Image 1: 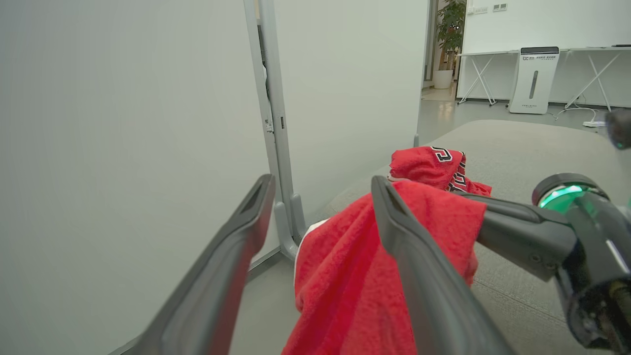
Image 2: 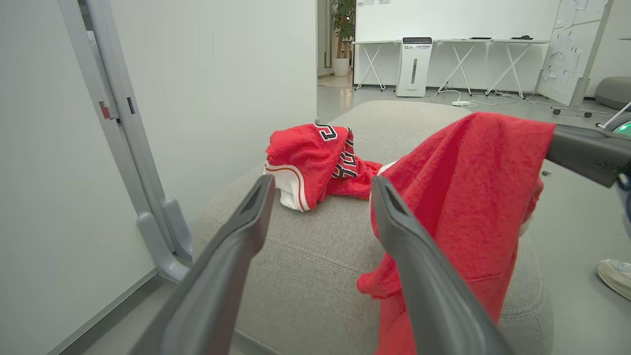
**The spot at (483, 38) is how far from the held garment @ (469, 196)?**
approx 361.3 cm

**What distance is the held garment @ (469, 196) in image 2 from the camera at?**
About 16.1 cm from the camera.

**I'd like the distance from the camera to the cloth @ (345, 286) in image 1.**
Depth: 14.1 cm.

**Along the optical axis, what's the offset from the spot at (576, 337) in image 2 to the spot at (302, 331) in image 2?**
Around -16.2 cm, I think.

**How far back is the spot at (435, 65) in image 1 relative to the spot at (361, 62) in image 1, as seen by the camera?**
Something like 366.1 cm.

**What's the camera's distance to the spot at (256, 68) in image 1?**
Maybe 62.0 cm.

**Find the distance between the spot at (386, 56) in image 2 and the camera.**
Somewhere near 365.5 cm.

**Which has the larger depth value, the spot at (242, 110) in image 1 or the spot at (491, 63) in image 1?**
It would be the spot at (491, 63) in image 1.

